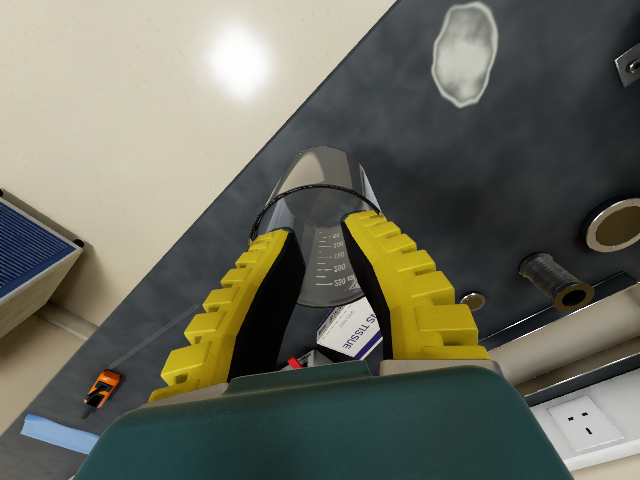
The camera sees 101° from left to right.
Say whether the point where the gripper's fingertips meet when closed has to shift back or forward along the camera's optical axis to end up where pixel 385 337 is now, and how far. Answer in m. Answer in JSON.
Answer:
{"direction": "back", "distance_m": 0.072}

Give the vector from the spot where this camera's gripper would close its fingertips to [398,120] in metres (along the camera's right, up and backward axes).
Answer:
(0.077, 0.123, -0.124)

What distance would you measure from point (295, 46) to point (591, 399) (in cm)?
120.5

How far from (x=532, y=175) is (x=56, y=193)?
5.716 feet

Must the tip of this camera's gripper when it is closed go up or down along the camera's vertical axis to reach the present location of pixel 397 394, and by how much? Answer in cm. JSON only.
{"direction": "down", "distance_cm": 2.1}

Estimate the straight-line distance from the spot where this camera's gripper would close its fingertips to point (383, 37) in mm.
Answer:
210

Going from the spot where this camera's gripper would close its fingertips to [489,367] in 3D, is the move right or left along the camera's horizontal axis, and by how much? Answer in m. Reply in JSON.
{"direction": "right", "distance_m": 0.032}

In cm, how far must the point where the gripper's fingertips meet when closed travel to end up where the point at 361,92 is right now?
18.8

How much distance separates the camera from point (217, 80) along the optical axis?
3.258 ft

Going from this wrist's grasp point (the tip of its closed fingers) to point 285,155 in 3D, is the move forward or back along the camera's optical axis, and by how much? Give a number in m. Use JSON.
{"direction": "forward", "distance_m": 0.144}

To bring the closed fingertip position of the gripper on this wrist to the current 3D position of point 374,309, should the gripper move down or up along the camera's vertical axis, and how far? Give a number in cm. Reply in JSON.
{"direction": "down", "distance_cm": 2.4}

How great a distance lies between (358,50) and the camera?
237 mm

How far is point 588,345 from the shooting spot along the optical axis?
16.35 inches

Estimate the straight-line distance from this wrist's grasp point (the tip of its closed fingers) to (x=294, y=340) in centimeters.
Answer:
33.3

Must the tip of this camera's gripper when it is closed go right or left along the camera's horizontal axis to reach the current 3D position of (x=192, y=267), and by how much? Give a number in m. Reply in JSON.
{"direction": "left", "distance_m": 0.175}

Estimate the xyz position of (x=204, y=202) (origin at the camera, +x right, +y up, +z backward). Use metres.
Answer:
(-0.540, 0.175, -1.239)

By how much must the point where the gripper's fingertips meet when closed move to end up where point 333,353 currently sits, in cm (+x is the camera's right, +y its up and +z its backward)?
(2.1, -18.6, -30.3)

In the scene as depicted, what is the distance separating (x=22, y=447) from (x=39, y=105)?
1.178m

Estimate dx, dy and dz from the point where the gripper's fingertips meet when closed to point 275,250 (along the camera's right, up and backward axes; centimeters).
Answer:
(-2.2, -0.1, 2.0)

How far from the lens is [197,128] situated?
3.538ft
